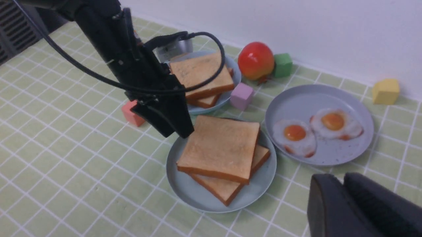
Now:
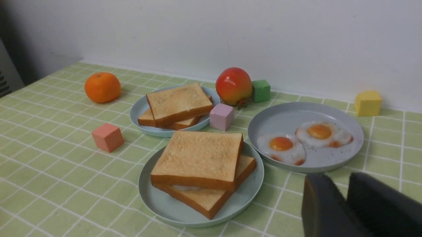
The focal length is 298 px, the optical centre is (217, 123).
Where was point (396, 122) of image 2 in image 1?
[408, 114]
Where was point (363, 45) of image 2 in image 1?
[392, 35]
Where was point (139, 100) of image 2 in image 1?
hidden
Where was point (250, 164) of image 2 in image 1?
[264, 155]
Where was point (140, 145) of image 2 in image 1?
hidden
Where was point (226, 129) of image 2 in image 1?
[244, 110]
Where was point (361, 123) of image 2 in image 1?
[374, 114]
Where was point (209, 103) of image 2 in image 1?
[231, 81]
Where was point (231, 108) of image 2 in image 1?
[251, 90]
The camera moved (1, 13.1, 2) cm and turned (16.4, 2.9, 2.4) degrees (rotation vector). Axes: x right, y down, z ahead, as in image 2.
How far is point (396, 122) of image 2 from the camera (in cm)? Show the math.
Match in image 1: (408, 114)
Lens distortion: small
With the camera's turn undone = (408, 114) rotated by (-16.4, -2.9, -2.4) degrees = (394, 192)
Shift in y = 192 − 122 = 70 px
Pixels from centre = 192 − 123 = 69 px
Depth = (focal length × move down − pixels from centre × move ahead) ÷ shift = (298 × 13.1 − 69 × 2) ÷ 70 = (3903.8 − 138) ÷ 70 = 3765.8 ÷ 70 = 53.8 cm
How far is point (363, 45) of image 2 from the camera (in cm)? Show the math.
Match in image 1: (392, 35)
Lens distortion: small
With the camera's turn undone = (392, 35) rotated by (-16.4, -2.9, -2.4) degrees = (363, 117)
Shift in y = 117 − 45 = 72 px
Pixels from centre = 117 − 123 = -6 px
Depth = (focal length × move down − pixels from centre × move ahead) ÷ shift = (298 × 13.1 − (-6) × 2) ÷ 72 = (3903.8 − (-12)) ÷ 72 = 3915.8 ÷ 72 = 54.4 cm
